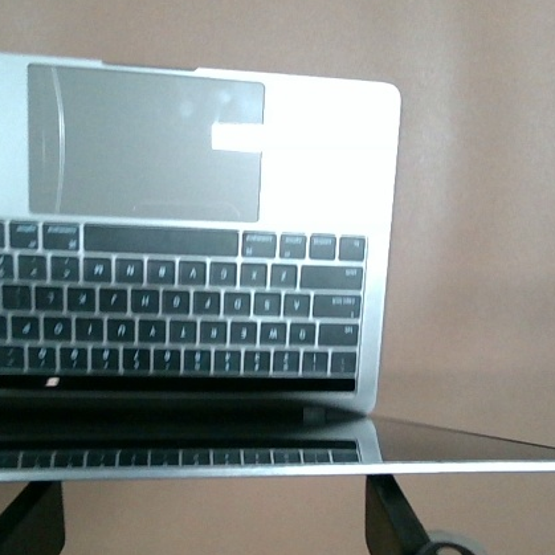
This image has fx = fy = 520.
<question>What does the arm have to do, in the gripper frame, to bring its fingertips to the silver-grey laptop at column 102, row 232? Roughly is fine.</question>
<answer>8 cm to the left, 8 cm up, 15 cm forward</answer>
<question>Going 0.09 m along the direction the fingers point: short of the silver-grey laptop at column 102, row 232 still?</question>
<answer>Yes</answer>
